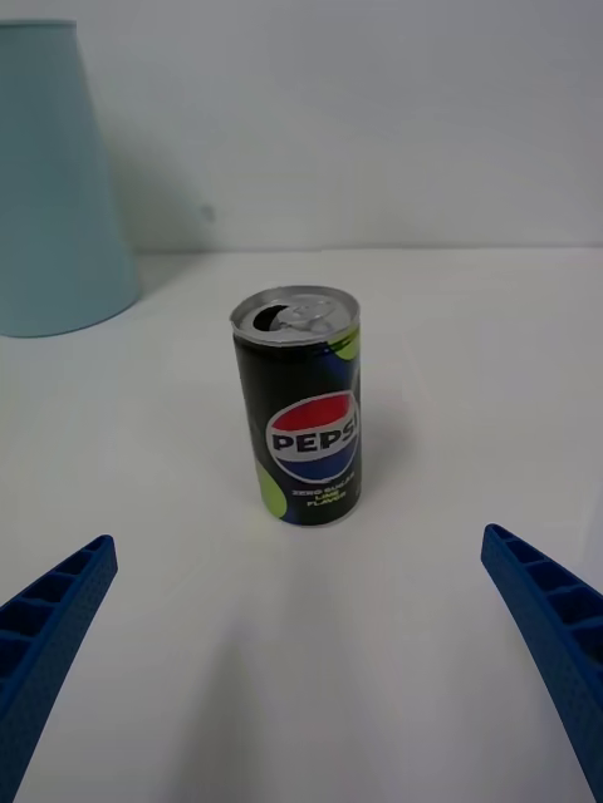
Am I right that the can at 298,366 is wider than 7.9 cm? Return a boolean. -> false
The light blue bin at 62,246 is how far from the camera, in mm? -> approx. 411 mm
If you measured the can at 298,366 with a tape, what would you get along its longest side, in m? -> approx. 0.110 m
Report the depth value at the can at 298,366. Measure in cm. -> approx. 18.4 cm
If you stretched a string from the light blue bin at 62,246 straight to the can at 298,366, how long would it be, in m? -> approx. 0.323 m
